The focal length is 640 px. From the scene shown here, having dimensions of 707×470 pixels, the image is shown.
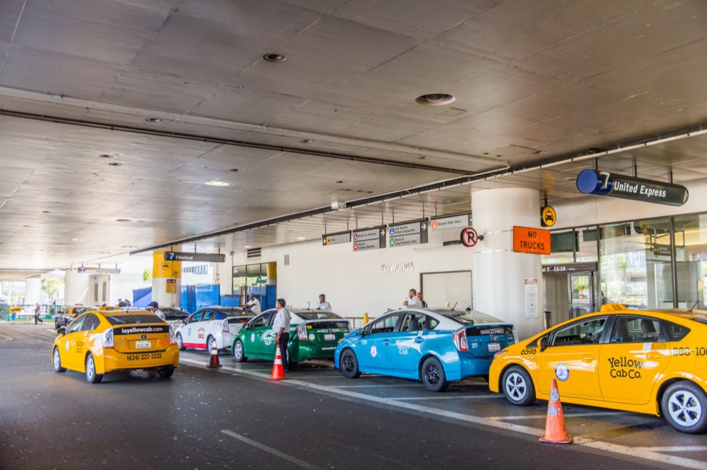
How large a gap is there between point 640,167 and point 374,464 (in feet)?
35.7

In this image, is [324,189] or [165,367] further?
[324,189]

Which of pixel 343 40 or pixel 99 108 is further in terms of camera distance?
pixel 99 108

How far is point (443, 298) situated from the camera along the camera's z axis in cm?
2409

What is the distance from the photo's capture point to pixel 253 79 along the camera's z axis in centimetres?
911

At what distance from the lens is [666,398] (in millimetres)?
8523

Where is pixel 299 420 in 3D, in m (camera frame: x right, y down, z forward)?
(-0.80, 2.73, 9.43)

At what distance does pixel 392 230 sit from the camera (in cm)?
1998

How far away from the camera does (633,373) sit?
351 inches

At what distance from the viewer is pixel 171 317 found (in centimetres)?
2591

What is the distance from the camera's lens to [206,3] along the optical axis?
6.73 m

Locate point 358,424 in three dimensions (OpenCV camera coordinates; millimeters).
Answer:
(71, 2694, 9070)

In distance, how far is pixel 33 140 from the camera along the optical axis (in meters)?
12.3

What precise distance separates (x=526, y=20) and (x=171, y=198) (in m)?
14.2

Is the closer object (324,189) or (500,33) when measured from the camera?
(500,33)

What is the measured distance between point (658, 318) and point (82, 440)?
7913 millimetres

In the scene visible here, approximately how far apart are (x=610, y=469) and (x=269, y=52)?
6228 millimetres

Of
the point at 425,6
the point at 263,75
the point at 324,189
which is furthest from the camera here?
the point at 324,189

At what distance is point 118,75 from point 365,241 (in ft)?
43.0

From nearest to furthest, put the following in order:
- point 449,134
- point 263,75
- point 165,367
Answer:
1. point 263,75
2. point 449,134
3. point 165,367

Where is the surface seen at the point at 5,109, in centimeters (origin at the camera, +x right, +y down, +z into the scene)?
(-565, -203, 1038)

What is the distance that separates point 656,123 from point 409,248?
586 inches

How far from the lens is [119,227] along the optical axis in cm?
2638
